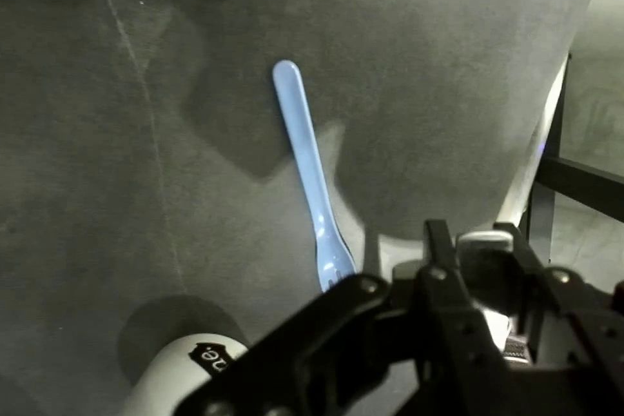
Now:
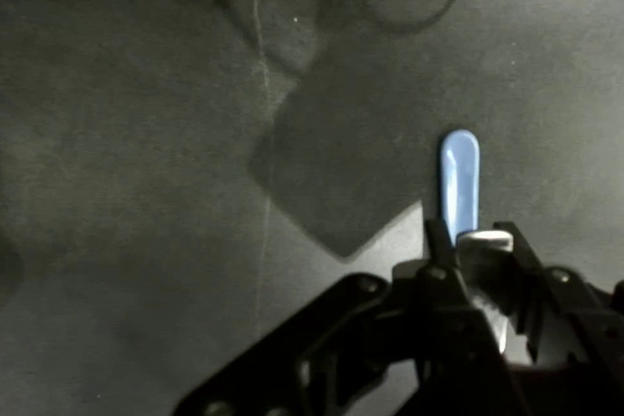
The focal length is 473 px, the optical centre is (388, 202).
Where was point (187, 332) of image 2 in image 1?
[119, 259]
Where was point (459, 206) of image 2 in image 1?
[296, 119]
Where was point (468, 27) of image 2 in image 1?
out of view
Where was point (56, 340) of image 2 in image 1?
[17, 289]
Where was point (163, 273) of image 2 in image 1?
[89, 217]
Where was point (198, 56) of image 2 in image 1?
[74, 43]
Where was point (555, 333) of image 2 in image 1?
on the gripper
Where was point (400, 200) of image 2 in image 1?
[254, 122]
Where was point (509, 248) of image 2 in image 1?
on the gripper
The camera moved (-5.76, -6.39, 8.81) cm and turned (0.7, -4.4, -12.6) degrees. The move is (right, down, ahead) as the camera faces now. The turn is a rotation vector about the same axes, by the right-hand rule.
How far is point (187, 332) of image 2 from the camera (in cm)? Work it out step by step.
In image 1: (119, 259)
Lens distortion: small
Corrected for the turn = (119, 259) rotated by (-0.7, 4.4, 12.6) degrees = (158, 209)
Disparity in y = 209 - 332 = -123 px
Pixels from centre = 209 - 202 = 7 px
Depth = (focal length · move down - pixels from centre · move ahead) / disparity = (473 · (-6.39) - 7 · 8.81) / (-123) = (-3022.47 - 61.67) / (-123) = -3084.14 / (-123) = 25.1 cm
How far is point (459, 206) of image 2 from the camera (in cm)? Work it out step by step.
In image 1: (296, 119)
Lens distortion: small
Corrected for the turn = (296, 119) rotated by (-0.7, 4.4, 12.6) degrees = (352, 112)
Disparity in x = 352 - 459 = -107 px
Pixels from centre = 352 - 388 = -36 px
Depth = (focal length · move right - pixels from centre · move ahead) / disparity = (473 · (-5.76) - (-36) · 8.81) / (-107) = (-2724.48 - (-317.16)) / (-107) = -2407.32 / (-107) = 22.5 cm
